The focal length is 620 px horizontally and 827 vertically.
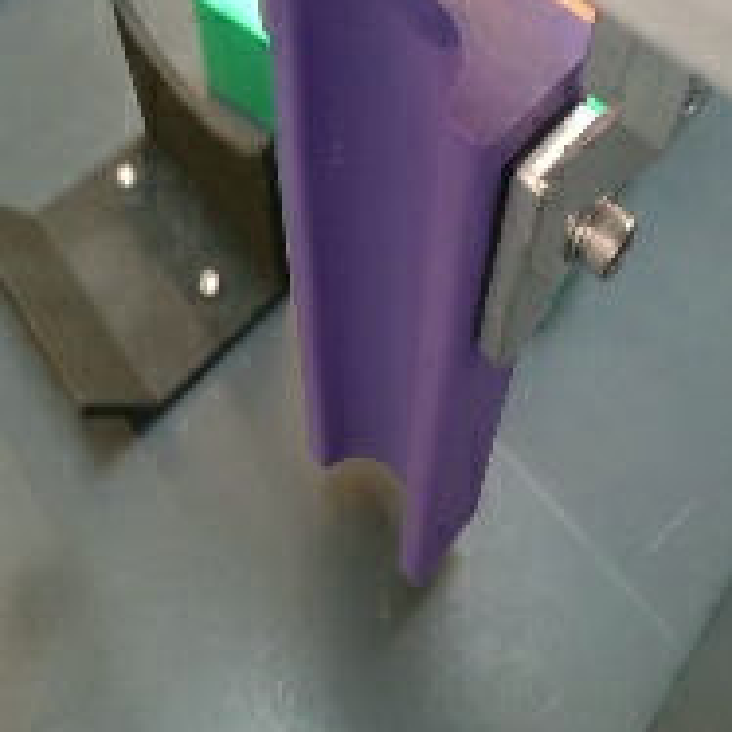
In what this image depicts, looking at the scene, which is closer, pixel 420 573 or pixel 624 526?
pixel 420 573

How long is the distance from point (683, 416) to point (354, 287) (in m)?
0.181

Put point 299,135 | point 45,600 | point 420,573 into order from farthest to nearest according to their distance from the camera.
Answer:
1. point 45,600
2. point 420,573
3. point 299,135

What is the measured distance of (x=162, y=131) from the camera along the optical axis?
1.056 feet

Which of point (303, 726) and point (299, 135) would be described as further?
point (303, 726)

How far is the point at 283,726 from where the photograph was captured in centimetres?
22.4

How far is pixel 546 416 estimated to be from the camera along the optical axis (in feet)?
0.916

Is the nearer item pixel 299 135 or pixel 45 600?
pixel 299 135

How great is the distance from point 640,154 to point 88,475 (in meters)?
0.241

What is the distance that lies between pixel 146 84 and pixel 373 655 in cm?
23.3

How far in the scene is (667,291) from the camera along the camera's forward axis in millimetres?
310

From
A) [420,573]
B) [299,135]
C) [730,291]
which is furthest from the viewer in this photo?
[730,291]

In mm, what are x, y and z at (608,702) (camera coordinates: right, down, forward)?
(90, 94, 229)

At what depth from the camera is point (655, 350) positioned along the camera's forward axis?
0.295 meters

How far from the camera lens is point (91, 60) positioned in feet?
1.241

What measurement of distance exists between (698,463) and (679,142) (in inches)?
6.34

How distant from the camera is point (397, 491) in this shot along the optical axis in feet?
0.861

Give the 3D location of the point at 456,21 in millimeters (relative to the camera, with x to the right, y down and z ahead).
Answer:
(17, -50, 117)

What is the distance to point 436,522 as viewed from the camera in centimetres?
19.4

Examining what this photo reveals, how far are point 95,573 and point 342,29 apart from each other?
7.69 inches

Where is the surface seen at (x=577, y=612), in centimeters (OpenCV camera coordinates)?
(8.3, 7.3, 24.3)

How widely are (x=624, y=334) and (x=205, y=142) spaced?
0.213 metres

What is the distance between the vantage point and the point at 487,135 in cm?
10.3
